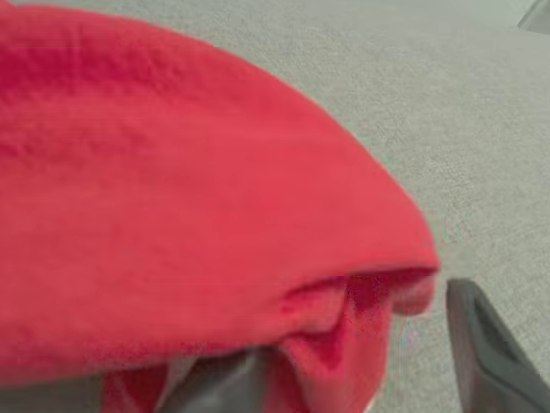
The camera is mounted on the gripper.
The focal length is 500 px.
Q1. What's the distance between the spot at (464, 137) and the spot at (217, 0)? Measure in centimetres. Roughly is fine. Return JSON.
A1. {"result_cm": 18}

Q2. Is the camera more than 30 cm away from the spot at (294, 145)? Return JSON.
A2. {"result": false}

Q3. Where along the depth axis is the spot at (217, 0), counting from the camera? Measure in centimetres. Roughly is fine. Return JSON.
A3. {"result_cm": 32}

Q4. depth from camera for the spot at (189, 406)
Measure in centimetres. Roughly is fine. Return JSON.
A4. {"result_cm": 8}

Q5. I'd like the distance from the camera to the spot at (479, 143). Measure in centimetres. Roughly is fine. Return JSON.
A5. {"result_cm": 32}

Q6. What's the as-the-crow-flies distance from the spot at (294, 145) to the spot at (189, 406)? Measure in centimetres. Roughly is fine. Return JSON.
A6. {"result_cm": 6}

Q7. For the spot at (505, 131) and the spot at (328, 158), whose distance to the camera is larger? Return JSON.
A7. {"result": "spot at (505, 131)"}

